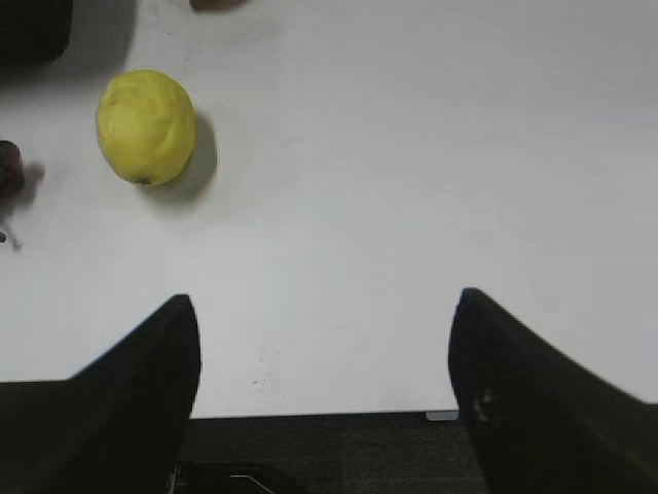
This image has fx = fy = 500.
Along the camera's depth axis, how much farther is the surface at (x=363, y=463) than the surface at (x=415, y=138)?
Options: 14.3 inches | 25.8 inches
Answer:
25.8 inches
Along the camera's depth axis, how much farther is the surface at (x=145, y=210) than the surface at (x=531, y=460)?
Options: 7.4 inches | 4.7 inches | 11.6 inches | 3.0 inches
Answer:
11.6 inches
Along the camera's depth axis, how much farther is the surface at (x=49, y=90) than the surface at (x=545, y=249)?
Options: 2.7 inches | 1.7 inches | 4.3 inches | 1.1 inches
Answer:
4.3 inches
